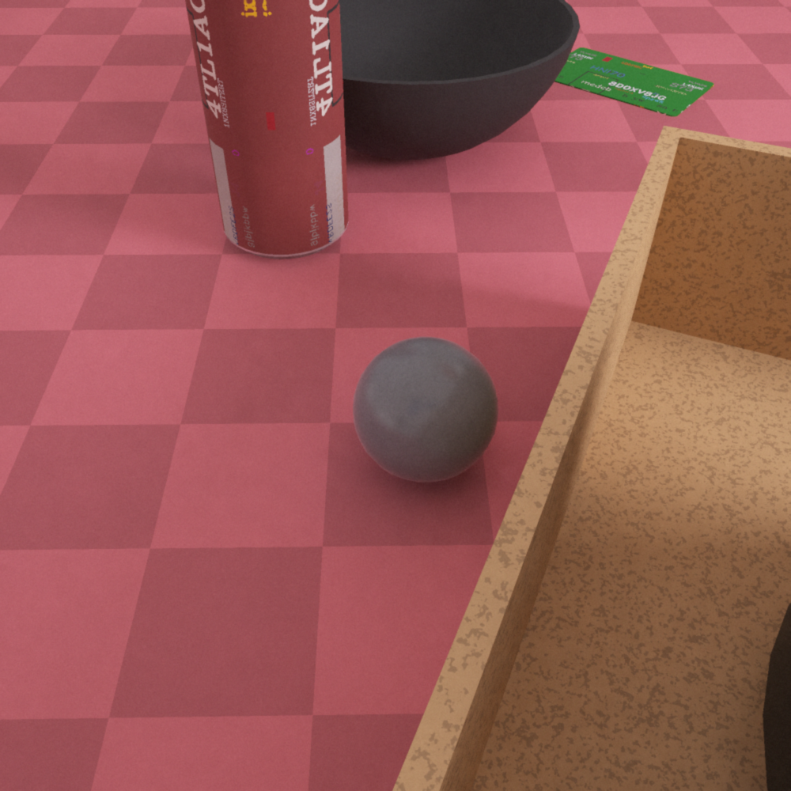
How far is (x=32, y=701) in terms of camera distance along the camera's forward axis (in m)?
0.20

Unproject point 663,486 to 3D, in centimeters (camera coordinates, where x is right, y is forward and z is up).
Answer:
(8.0, 24.0, -2.7)

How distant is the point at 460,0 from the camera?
0.43 m

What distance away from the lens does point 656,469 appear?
245 millimetres

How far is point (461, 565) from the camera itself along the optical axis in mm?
223

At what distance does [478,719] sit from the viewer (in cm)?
13.9

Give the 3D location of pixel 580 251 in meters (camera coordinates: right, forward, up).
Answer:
(0.077, 0.335, 0.060)

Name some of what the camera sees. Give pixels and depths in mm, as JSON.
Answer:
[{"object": "bowl", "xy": [444, 55], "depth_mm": 440}, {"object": "card", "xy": [631, 81], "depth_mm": 455}]

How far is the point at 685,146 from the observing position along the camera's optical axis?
0.25 meters

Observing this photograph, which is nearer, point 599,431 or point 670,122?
point 599,431

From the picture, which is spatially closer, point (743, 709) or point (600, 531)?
point (743, 709)

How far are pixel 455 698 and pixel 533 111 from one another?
1.223ft

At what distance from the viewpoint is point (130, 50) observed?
487mm

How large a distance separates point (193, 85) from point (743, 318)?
326 mm

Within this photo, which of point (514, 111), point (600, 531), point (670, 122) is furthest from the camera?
point (670, 122)

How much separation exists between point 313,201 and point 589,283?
0.11 meters

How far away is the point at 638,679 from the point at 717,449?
0.283ft

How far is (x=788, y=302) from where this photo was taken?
0.27 metres
